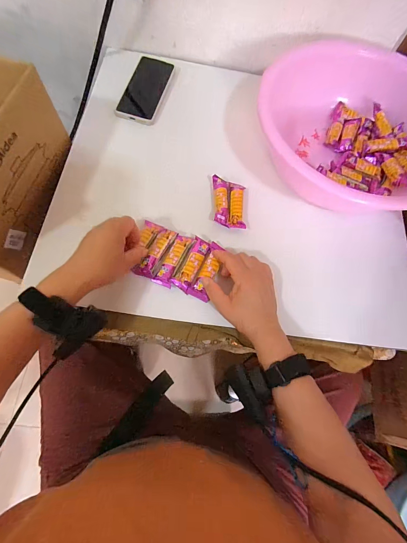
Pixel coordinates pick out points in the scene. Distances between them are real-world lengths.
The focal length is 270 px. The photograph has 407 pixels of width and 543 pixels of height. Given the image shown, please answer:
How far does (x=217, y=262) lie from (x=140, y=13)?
0.51 metres

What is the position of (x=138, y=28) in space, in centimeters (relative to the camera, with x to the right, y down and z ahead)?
(-12.8, -48.1, 53.2)

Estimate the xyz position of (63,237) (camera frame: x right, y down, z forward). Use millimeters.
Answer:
(-221, -53, 424)

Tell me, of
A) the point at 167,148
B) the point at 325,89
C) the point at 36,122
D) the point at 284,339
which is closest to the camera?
the point at 284,339

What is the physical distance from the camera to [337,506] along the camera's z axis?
254mm

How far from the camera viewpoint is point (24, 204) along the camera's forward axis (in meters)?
0.42

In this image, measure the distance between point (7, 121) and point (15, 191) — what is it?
9.1cm

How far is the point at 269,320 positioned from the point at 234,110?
0.41 meters

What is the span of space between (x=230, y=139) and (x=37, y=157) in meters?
0.33

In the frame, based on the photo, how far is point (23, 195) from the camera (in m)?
0.41

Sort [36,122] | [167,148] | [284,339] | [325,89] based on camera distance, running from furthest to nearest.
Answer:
[325,89] → [167,148] → [36,122] → [284,339]

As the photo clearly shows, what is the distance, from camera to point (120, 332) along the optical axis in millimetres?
403

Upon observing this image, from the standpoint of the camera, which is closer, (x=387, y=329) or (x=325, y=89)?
(x=387, y=329)

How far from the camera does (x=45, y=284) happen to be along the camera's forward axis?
11.82 inches

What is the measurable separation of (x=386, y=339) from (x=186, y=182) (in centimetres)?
41.2

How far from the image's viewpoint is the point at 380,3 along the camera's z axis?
0.48 metres

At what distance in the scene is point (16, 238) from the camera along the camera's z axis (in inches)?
16.61

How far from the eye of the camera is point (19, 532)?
198 millimetres

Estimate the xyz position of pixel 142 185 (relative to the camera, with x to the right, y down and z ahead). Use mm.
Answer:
(-107, -151, 473)

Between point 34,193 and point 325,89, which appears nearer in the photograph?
point 34,193

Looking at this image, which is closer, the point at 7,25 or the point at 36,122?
the point at 36,122

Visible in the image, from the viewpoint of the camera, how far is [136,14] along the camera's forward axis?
20.23 inches

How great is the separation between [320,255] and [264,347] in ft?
0.63
